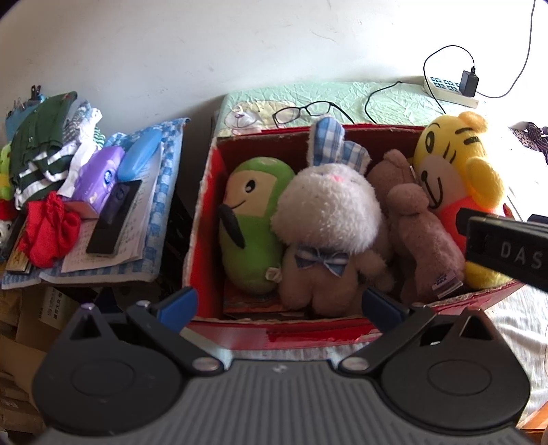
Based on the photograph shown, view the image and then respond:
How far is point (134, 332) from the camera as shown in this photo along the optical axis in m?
0.08

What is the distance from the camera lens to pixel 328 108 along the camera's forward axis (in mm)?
471

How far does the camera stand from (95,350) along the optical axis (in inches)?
1.97

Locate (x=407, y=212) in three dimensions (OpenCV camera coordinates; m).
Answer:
(0.098, -0.012, 0.183)

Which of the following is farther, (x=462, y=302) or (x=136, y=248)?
(x=136, y=248)

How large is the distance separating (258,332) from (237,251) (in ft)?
0.23

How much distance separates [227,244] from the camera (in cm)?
20.7

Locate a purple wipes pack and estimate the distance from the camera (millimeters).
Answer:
(99, 178), 381 millimeters

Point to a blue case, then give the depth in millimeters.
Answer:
[140, 156], 439 millimeters

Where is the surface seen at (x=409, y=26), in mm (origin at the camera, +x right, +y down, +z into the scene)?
(317, -500, 423)

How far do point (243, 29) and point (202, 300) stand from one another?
56.9 cm

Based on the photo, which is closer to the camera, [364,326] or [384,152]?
[364,326]

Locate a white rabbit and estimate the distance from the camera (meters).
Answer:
(325,212), 0.159 meters

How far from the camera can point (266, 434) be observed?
0.04 metres

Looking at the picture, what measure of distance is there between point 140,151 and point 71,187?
0.16 meters

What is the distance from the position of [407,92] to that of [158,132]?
24.02 inches

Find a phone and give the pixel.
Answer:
[115, 219]

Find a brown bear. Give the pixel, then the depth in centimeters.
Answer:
(414,219), 17.7 centimeters

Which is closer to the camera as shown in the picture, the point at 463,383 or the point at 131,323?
the point at 463,383

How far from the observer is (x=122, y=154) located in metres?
0.44

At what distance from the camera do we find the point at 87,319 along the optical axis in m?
0.07

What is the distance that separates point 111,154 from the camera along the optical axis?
0.41 meters

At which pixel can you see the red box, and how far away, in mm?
[274, 334], 148 mm
